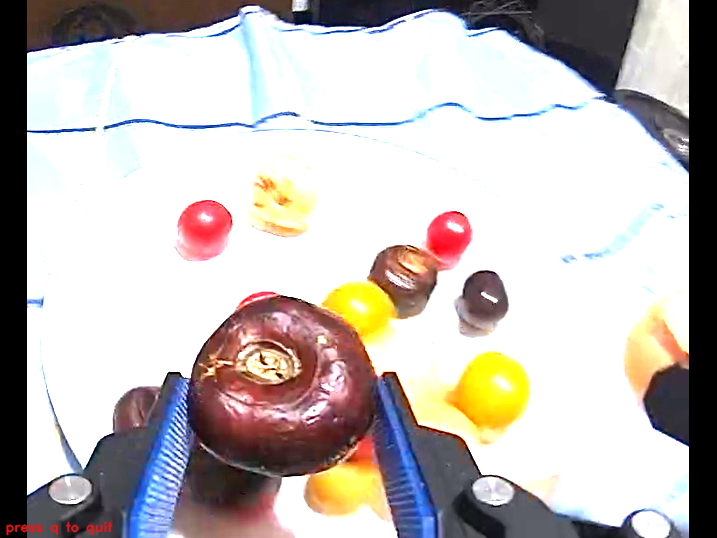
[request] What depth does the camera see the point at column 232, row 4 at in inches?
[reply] Roughly 42.5 inches.
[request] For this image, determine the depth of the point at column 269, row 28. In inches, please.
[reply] Around 18.2 inches.
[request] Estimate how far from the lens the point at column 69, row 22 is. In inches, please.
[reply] Maybe 37.6 inches.
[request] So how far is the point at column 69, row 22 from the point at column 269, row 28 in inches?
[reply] Estimated: 30.9 inches.
